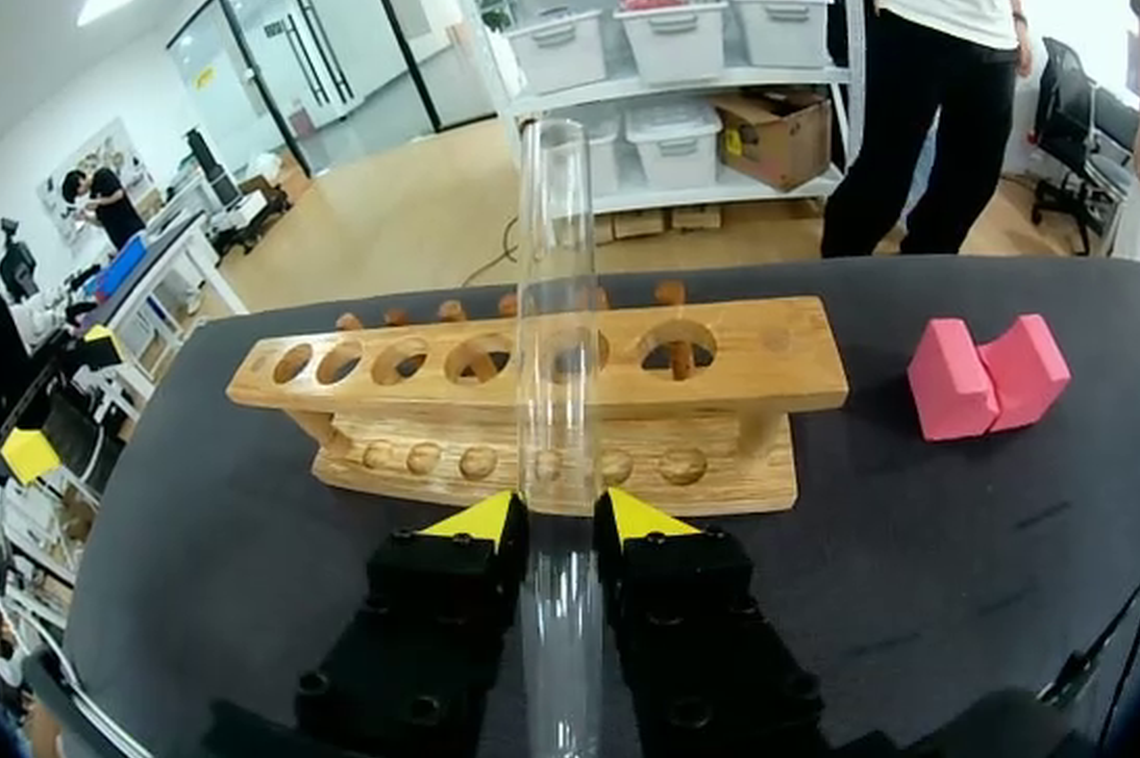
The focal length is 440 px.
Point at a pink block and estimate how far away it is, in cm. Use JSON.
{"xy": [949, 380], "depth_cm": 13.3}
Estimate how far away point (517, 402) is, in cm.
10.8
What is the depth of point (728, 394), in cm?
10.3
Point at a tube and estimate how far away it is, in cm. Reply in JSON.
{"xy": [561, 359], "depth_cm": 10.8}
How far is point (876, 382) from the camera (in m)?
0.178
